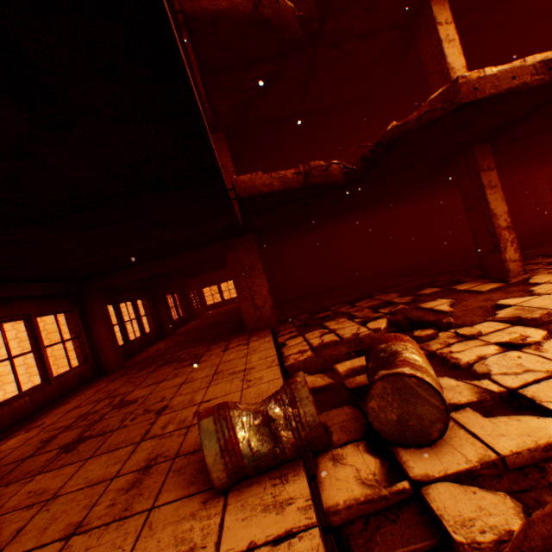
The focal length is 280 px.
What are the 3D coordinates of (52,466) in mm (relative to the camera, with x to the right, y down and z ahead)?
(-2461, 2091, 3035)

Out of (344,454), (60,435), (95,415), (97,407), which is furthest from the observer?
(97,407)

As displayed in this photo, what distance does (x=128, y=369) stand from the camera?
742 cm

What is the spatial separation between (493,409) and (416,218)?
12.9 metres

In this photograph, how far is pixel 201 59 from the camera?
5254 millimetres

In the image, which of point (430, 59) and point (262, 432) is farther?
point (430, 59)

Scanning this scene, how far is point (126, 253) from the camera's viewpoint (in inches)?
229

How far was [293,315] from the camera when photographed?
837cm

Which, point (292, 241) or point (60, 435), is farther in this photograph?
point (292, 241)

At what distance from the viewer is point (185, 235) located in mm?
5758

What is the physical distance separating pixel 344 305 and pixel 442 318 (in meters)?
3.54

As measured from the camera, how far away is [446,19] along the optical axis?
547 centimetres

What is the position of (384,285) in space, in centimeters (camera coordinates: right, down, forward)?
(357, 30, 909)

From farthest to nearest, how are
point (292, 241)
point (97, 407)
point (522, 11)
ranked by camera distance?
point (292, 241) → point (522, 11) → point (97, 407)

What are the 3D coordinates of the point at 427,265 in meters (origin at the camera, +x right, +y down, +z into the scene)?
(6.02, -0.43, 10.98)

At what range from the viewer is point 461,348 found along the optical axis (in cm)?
315

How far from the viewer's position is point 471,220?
19.5 ft

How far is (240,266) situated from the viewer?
788 cm

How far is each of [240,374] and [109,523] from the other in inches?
95.8

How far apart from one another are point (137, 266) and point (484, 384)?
786 centimetres

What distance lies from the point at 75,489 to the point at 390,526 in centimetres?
264

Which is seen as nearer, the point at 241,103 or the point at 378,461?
the point at 378,461

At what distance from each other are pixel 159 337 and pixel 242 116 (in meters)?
9.43
